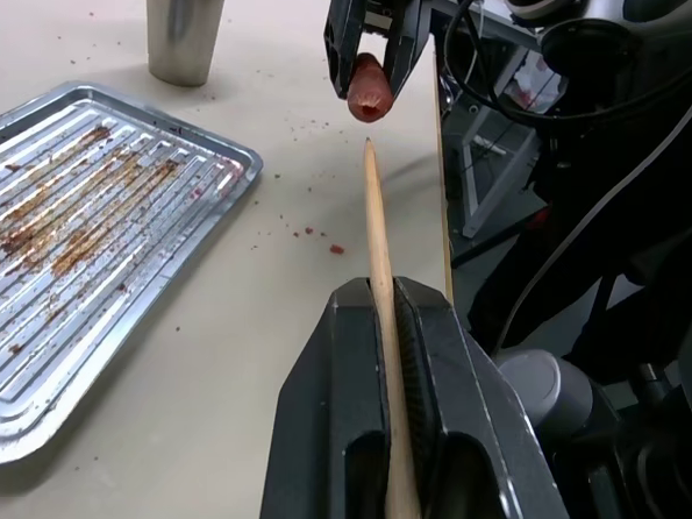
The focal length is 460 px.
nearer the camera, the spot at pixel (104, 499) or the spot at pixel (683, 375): the spot at pixel (104, 499)
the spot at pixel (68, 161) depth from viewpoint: 26 cm
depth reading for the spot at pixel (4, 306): 19 cm
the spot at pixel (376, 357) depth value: 7 cm
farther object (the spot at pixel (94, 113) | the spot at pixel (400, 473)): the spot at pixel (94, 113)
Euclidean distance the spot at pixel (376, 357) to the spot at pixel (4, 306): 19 cm
